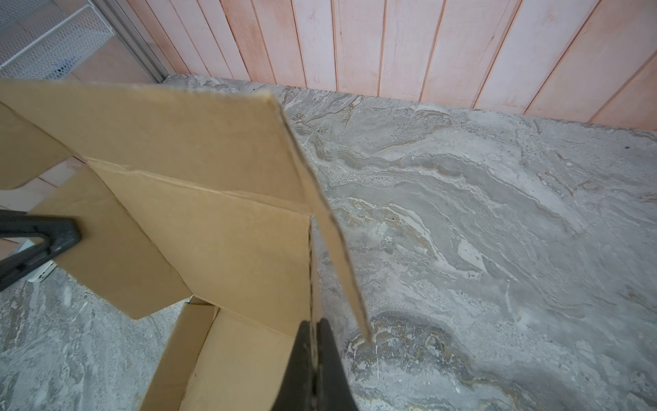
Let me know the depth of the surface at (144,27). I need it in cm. 51 cm.
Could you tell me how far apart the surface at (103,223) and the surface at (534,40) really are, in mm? 462 mm.
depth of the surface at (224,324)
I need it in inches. 10 in.
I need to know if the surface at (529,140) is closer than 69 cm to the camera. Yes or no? Yes.
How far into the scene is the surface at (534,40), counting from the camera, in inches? 11 in.
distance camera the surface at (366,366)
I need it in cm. 23 cm.
